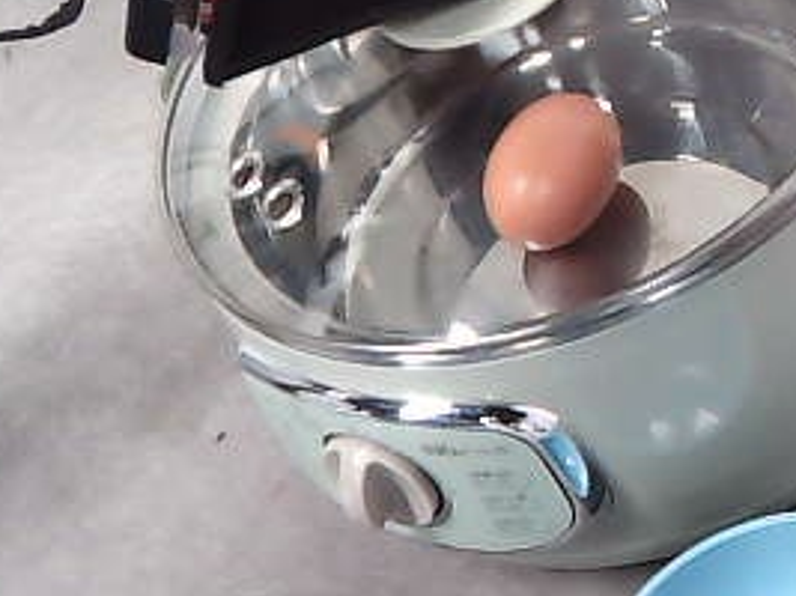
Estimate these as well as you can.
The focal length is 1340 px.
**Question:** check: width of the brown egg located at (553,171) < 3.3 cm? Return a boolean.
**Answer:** false

